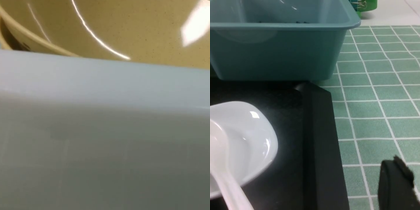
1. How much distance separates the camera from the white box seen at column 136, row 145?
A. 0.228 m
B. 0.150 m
B.
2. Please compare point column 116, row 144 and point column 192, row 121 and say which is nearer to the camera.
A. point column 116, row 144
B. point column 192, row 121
B.
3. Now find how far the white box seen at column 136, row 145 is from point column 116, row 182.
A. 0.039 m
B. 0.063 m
A.
